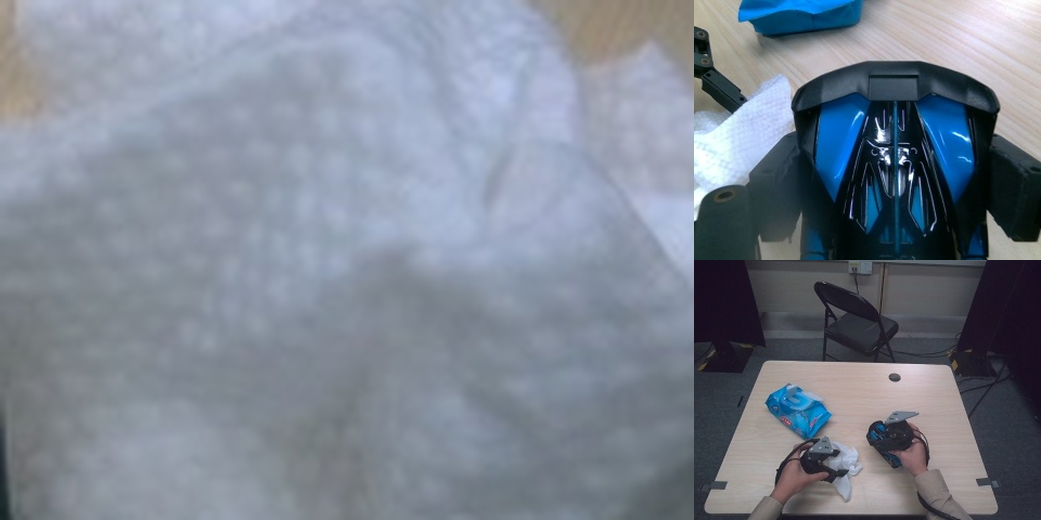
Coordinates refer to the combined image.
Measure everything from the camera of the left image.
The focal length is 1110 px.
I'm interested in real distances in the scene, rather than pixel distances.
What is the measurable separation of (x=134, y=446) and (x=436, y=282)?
0.029 metres

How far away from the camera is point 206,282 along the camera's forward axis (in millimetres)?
91

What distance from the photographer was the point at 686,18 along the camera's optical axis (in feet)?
0.529

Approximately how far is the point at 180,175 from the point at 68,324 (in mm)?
16

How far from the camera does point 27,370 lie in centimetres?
9.2

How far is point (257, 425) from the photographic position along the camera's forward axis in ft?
0.304

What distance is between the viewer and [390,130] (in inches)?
3.52

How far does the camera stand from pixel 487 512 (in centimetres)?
8.5

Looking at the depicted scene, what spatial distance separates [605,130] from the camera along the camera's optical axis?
4.80 inches

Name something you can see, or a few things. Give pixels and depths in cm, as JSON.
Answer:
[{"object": "crumpled white wipe", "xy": [329, 435], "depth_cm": 9.2}]

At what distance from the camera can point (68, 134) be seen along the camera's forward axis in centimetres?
9.0

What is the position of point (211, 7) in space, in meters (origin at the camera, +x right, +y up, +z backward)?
(-0.014, 0.025, -0.110)

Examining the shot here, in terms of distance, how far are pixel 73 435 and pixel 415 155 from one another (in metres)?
0.037

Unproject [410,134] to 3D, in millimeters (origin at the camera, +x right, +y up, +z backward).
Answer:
(5, 10, -90)
